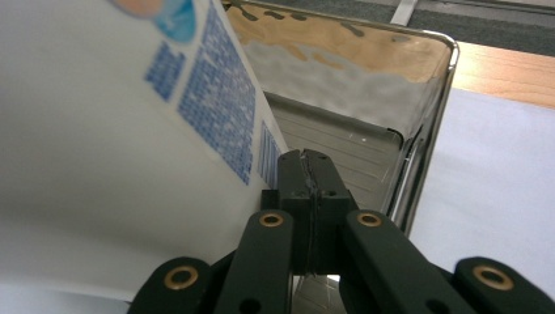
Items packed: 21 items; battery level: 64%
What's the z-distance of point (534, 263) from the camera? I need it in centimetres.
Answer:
14.5 cm.
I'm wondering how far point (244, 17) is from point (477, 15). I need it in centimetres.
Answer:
141.1 cm.
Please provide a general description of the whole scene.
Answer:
A black gripper with brass-coloured fittings is seen at the bottom of the view, beside a large white object printed with blue text. Behind it is a shiny, silver-coloured open container with a ridged base. A light wooden surface and a plain white area are visible on the right.
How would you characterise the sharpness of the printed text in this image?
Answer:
Blurry and not legible
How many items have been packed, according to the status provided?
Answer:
According to the status, 21 items have been packed.
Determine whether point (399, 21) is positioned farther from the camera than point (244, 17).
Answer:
Yes.
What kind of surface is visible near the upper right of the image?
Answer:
A light wood-coloured surface
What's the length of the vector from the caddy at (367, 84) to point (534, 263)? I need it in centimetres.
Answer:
12.9 cm.
